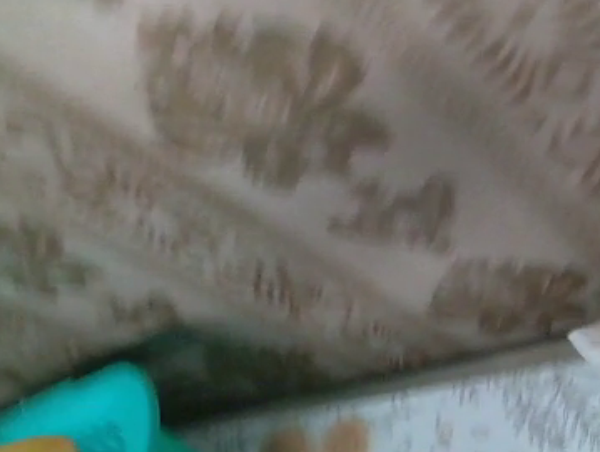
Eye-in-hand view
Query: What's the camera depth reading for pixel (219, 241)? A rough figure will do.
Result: Relative to the camera, pixel (219, 241) sits at a depth of 0.24 m.
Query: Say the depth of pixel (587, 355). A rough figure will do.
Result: From where the picture was taken, pixel (587, 355) is about 0.24 m away.
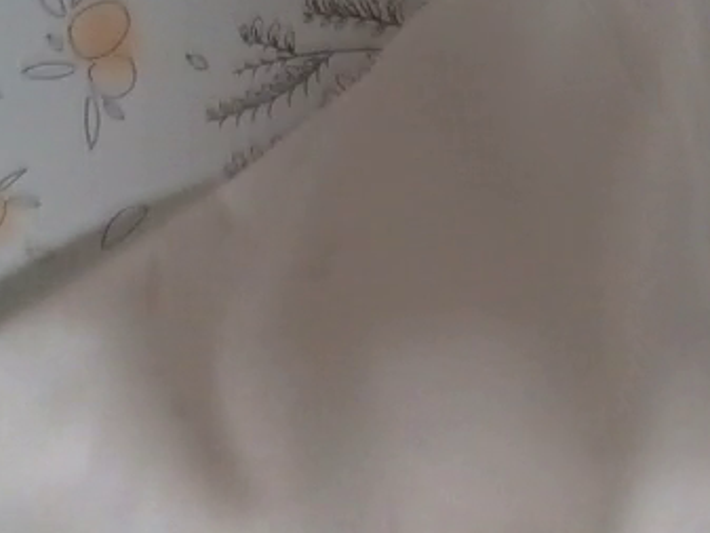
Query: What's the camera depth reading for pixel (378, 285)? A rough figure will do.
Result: Relative to the camera, pixel (378, 285) sits at a depth of 0.15 m.
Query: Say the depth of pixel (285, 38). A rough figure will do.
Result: From where the picture was taken, pixel (285, 38) is about 0.16 m away.
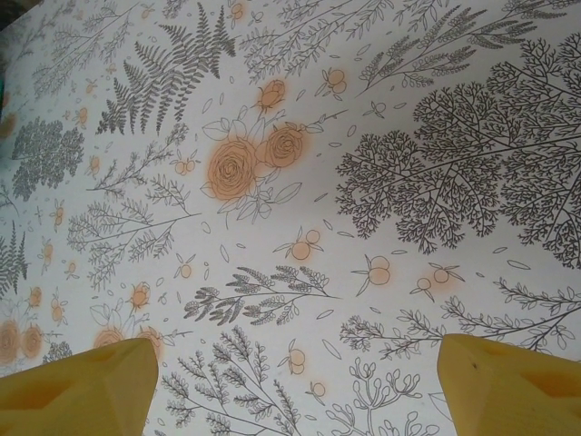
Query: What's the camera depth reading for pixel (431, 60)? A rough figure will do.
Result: Relative to the camera, pixel (431, 60) sits at a depth of 0.19 m.
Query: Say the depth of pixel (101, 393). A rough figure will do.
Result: From where the picture was taken, pixel (101, 393) is about 0.07 m away.
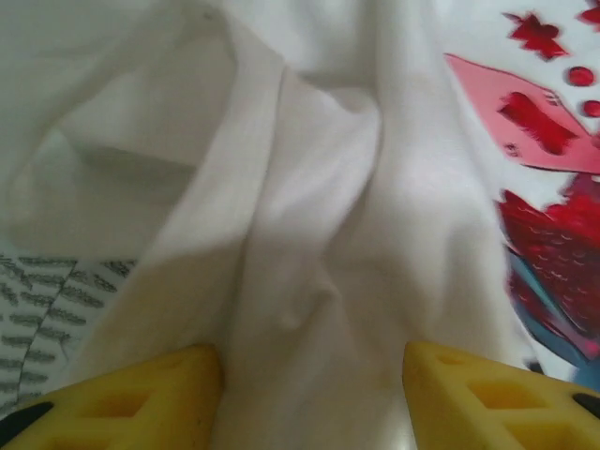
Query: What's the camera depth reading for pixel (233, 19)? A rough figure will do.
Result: Relative to the camera, pixel (233, 19) sits at a depth of 0.10 m.
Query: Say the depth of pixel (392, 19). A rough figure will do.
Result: From where the picture was taken, pixel (392, 19) is about 0.11 m away.
